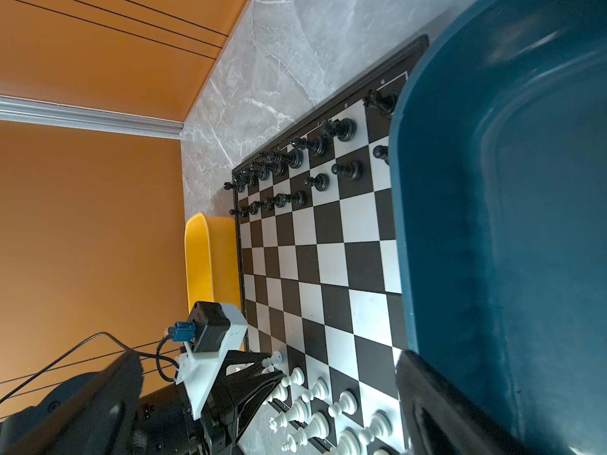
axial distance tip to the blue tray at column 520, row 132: 0.081 meters
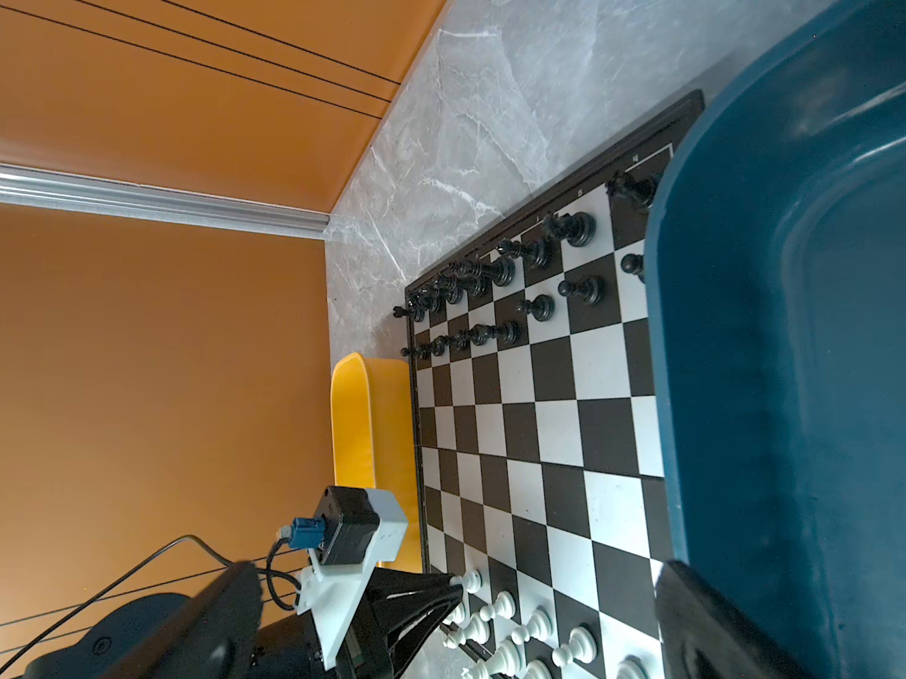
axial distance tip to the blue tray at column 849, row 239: 0.082 meters
